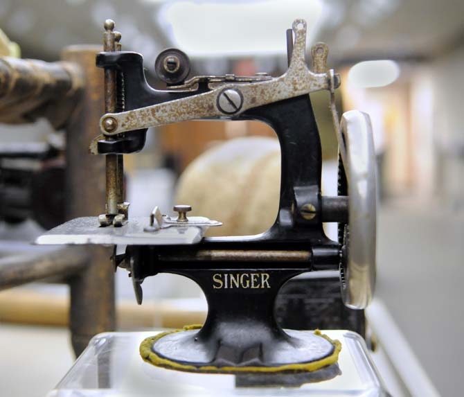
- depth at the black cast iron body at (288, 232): 49.1 centimetres
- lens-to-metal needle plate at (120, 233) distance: 46.4 centimetres
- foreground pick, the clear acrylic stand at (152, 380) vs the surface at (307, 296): the clear acrylic stand at (152, 380)
